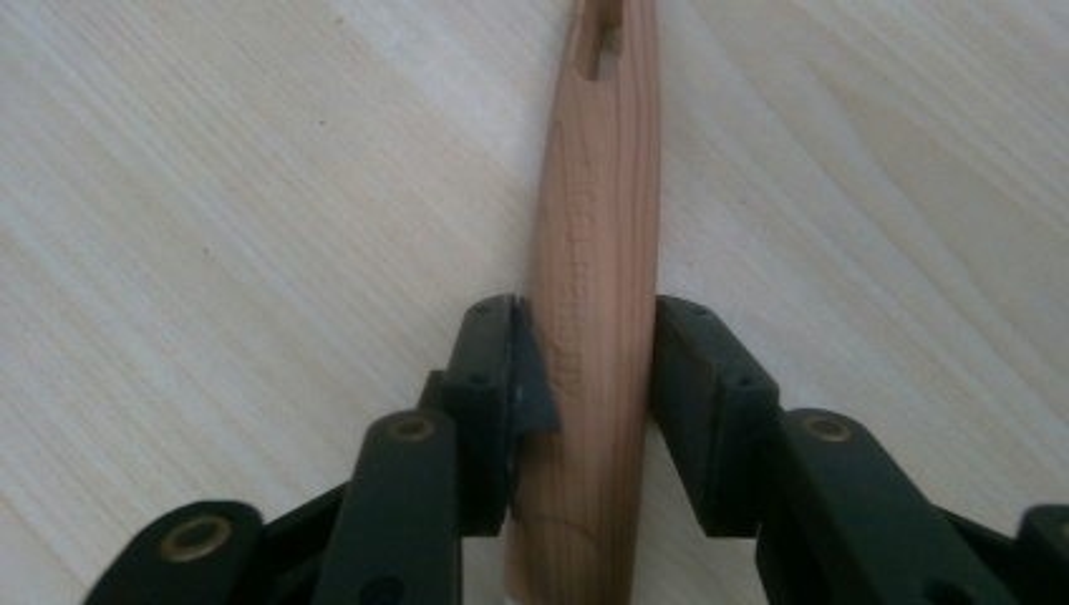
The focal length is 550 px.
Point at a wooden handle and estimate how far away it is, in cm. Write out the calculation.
Pixel: (596, 238)
Opposite edges: (529, 297), (655, 308)
Size in the image = sqrt((655 - 529)^2 + (308 - 297)^2) = 126 px
True size: about 2.0 cm
Distance from the camera = focal length * true size / size in the image = 550 * 2.0 / 126 = 8.7 cm
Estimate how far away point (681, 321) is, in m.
0.085
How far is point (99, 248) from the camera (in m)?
0.118
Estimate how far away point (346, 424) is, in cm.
11.5
